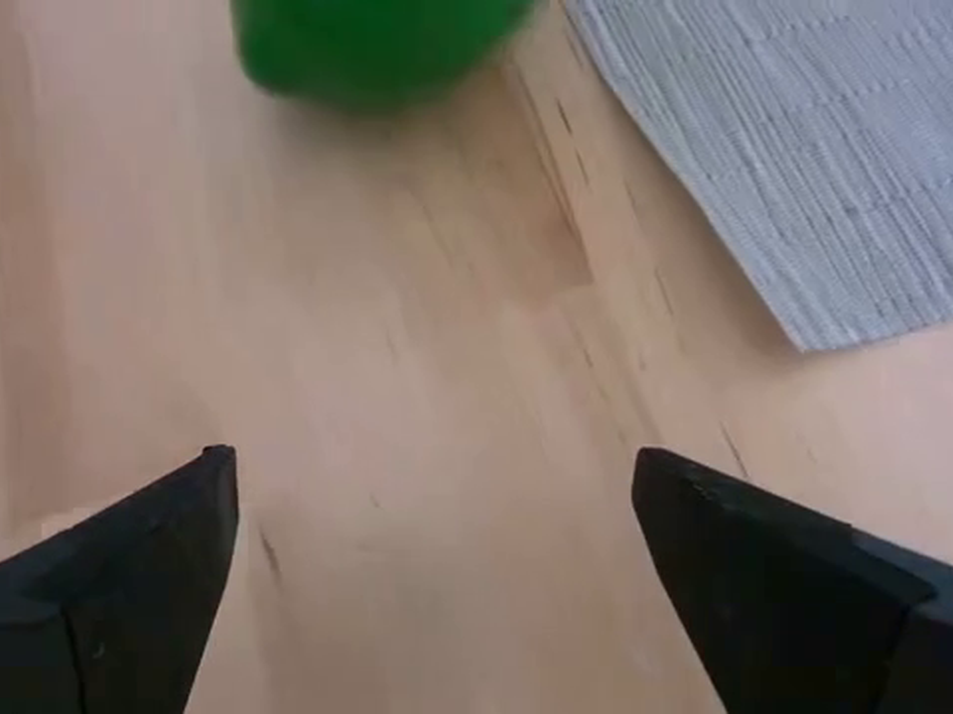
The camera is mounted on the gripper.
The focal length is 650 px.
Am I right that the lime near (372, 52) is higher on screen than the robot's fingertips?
Yes.
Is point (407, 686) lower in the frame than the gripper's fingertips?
Yes.
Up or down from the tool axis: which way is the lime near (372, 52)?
Up.
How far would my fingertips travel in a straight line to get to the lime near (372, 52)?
Roughly 9.1 centimeters.
